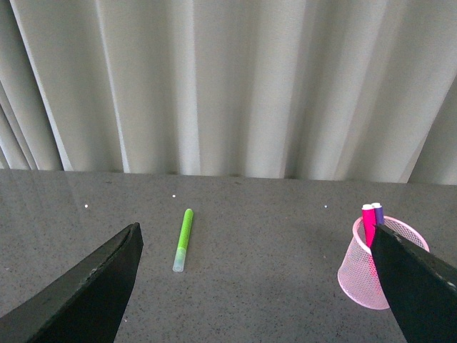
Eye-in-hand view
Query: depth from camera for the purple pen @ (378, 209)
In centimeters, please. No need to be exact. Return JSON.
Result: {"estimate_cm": 39}
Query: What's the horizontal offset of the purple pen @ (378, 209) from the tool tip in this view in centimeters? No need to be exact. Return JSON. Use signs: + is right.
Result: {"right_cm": 20}
